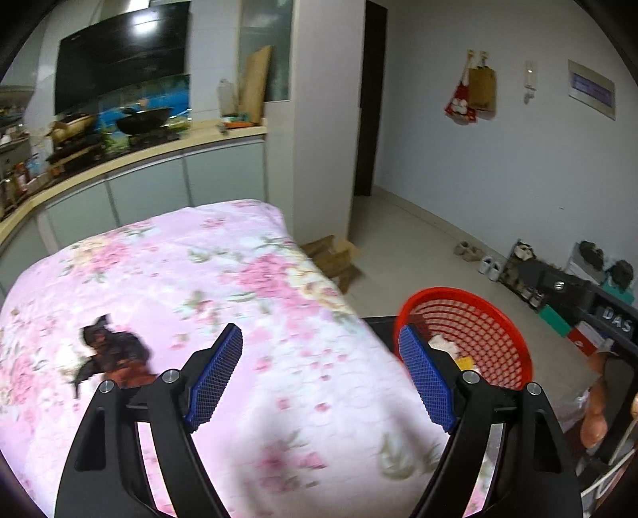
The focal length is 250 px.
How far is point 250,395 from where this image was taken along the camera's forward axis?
7.00 inches

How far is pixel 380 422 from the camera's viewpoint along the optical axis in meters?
0.16

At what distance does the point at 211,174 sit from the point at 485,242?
1913 mm

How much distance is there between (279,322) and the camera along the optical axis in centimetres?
24.0

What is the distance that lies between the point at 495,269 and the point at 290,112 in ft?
5.09

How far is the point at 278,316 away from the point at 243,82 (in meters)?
1.32

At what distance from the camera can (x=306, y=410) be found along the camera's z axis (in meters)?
0.17

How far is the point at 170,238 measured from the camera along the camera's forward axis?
35.9 centimetres

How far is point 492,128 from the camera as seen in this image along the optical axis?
47.39 inches

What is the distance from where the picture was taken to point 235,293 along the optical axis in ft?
0.87

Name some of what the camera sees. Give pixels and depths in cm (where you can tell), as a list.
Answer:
- dark crumpled wrapper (114, 353)
- pink floral tablecloth (223, 271): 29.8 cm
- red mesh basket (479, 323)

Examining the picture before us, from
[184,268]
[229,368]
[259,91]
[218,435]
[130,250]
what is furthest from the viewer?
[259,91]

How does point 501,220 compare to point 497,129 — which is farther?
point 501,220

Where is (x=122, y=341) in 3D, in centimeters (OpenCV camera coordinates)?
(-16.8, 6.6, 15.3)

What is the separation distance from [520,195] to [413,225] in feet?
3.11

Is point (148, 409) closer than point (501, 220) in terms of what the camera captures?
Yes

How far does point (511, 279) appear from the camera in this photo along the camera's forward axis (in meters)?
1.28

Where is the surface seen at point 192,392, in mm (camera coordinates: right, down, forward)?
(-41, 41, 64)
